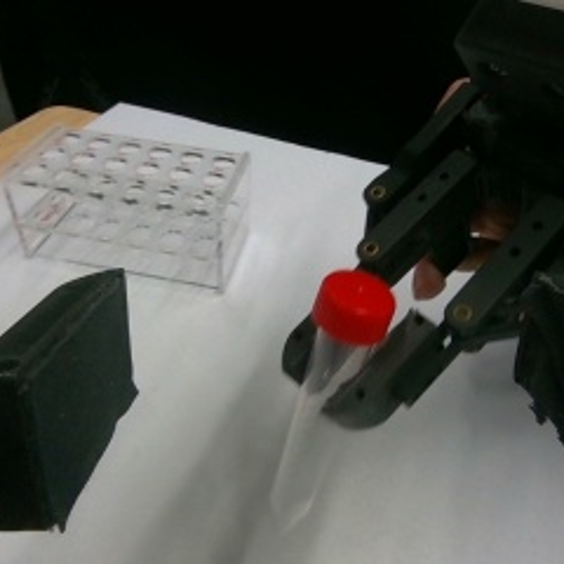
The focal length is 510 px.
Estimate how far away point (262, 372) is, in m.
0.319
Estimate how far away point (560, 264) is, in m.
0.140
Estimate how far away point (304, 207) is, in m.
0.456
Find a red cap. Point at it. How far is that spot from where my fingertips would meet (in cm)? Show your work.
Where the fingertips would meet: pixel (321, 317), depth ≈ 11.4 cm
Red cap: pixel (356, 299), depth ≈ 13.5 cm
Forward = object depth - fingertip depth = 13.5 - 11.4 = 2.1 cm
Right of the fingertips ≈ 1.1 cm
Down from the fingertips ≈ -0.3 cm
Total distance = √(forward² + right² + down²) = √(2.1² + 1.1² + (-0.3)²) = 2.4 cm
